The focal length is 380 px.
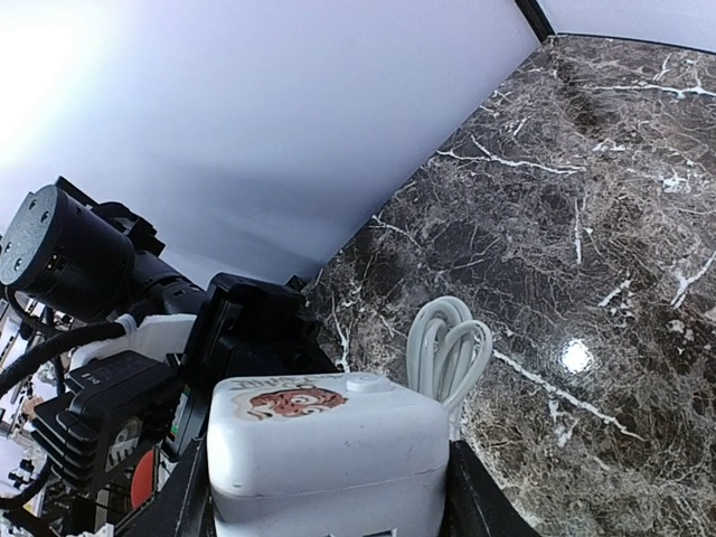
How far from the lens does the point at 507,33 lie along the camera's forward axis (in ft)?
1.994

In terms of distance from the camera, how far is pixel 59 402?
8.4 centimetres

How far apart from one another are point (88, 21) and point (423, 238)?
2.035ft

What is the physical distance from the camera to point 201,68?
0.506 m

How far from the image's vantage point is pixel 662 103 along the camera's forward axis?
0.333m

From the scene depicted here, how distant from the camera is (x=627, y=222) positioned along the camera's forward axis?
31.7cm

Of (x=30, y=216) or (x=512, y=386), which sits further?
(x=512, y=386)

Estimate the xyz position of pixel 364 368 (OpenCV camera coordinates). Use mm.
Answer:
(21, 127, 480)

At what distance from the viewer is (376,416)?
0.080 meters

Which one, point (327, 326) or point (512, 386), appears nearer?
point (512, 386)

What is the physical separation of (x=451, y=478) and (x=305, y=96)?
600 mm

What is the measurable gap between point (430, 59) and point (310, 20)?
8.70 inches

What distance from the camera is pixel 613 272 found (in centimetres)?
30.7

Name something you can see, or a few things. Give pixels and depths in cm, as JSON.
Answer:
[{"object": "socket", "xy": [324, 442], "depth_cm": 7.5}]

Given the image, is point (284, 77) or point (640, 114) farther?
point (284, 77)

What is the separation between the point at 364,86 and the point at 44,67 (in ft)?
1.763

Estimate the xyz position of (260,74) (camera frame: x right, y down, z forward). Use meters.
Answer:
(-0.137, -0.305, 0.537)

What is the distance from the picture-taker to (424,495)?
0.258 ft
